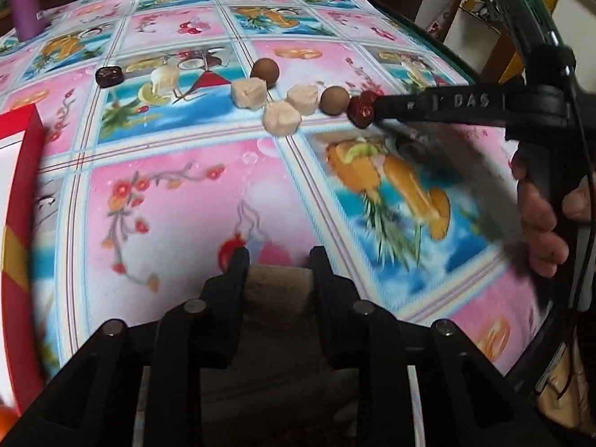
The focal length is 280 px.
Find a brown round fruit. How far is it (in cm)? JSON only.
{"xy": [336, 99], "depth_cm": 19.1}
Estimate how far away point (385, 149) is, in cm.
19.2
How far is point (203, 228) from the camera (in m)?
0.14
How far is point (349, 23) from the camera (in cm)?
36.4
